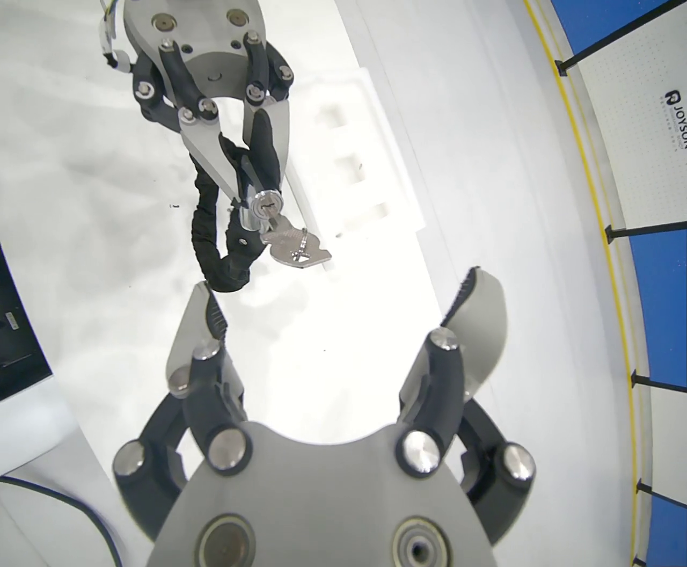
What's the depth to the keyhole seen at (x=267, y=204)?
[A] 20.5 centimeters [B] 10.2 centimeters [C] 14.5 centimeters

[C] 14.5 centimeters

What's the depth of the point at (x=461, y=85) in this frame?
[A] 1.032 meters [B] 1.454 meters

[B] 1.454 meters

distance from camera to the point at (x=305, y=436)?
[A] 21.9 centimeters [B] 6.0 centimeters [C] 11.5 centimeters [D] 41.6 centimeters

[D] 41.6 centimeters

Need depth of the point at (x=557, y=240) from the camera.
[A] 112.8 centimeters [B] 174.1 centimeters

[B] 174.1 centimeters

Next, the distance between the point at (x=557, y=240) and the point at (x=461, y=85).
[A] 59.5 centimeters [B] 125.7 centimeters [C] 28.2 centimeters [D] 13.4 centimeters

[B] 125.7 centimeters

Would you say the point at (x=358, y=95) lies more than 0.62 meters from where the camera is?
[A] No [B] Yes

[A] No

